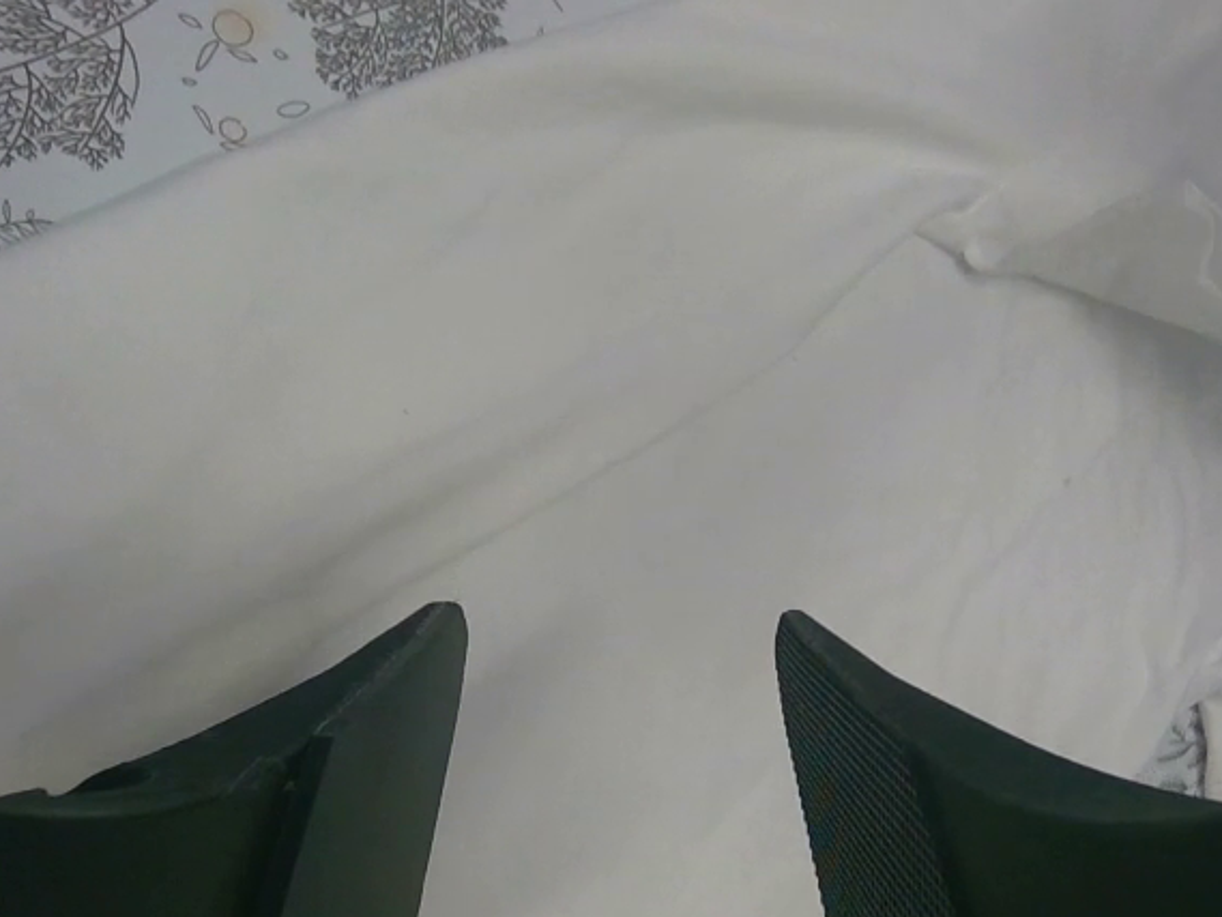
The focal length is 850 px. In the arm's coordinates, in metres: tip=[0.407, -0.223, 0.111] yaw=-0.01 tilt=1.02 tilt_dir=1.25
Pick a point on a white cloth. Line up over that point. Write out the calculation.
White cloth: at (611, 359)
Spot straight below the gripper: (463, 607)
Offset right in the picture ≈ 0.042 m
Offset up in the picture ≈ 0.074 m
Picture right, in the arm's axes = (cos(yaw), sin(yaw)) = (cos(-0.01), sin(-0.01)) = (1.000, -0.010)
Picture up, in the arm's axes = (-sin(yaw), cos(yaw)) = (0.010, 1.000)
Move = offset right × picture right + offset up × picture up = 0.042 × (1.000, -0.010) + 0.074 × (0.010, 1.000) = (0.043, 0.074) m
New position = tip + move = (0.407, -0.223) + (0.043, 0.074) = (0.450, -0.149) m
Distance to move = √(0.043² + 0.074²) = 0.086 m
Lined up before the move (within 0.02 m)? 0.086 ≥ 0.02, so no
